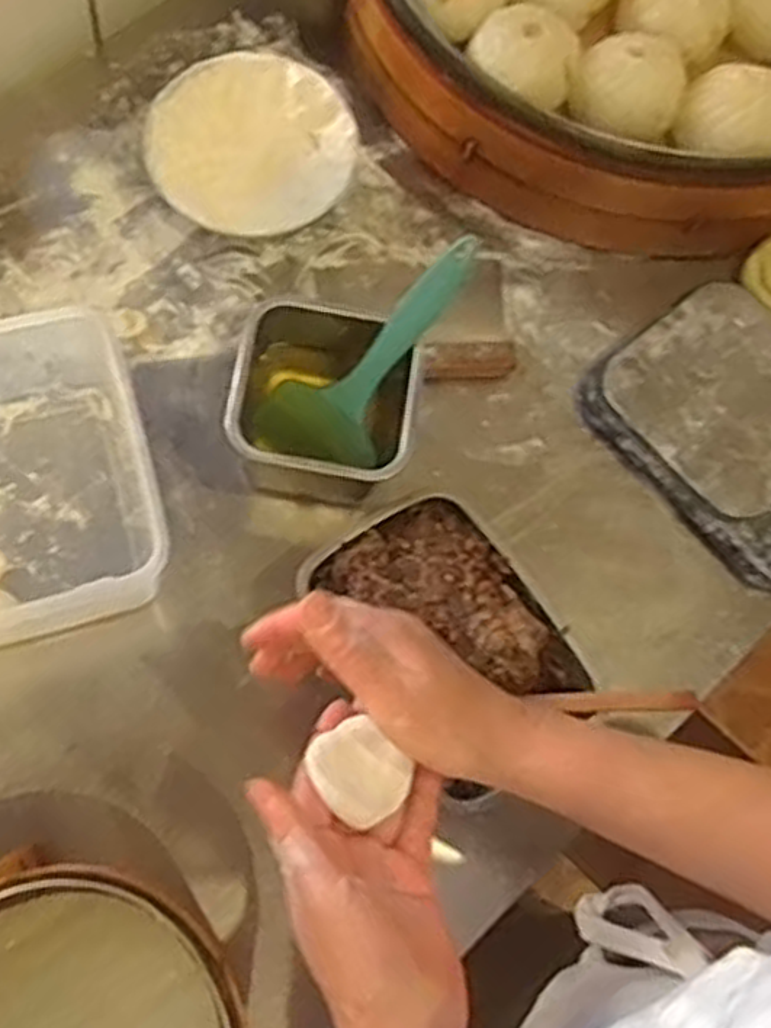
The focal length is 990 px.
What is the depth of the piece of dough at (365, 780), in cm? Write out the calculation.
Edges: (317, 734), (396, 814)
Physical size ≈ 5.5 cm
Size in pixels = sqrt((396 - 317)^2 + (814 - 734)^2) = 112 px
Distance from the camera = focal length * physical size / size in pixels = 990 * 5.5 / 112 = 48.6 cm
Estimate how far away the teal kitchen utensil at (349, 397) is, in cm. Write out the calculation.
Edges: (465, 235), (352, 468)
Physical size ≈ 17.1 cm
Size in pixels = sqrt((465 - 352)^2 + (468 - 235)^2) = 259 px
Distance from the camera = focal length * physical size / size in pixels = 990 * 17.1 / 259 = 65.4 cm
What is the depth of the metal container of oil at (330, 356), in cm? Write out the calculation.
Edges: (322, 304), (322, 503)
Physical size ≈ 13.7 cm
Size in pixels = 503 - 304 = 199 px
Distance from the camera = focal length * physical size / size in pixels = 990 * 13.7 / 199 = 68.2 cm
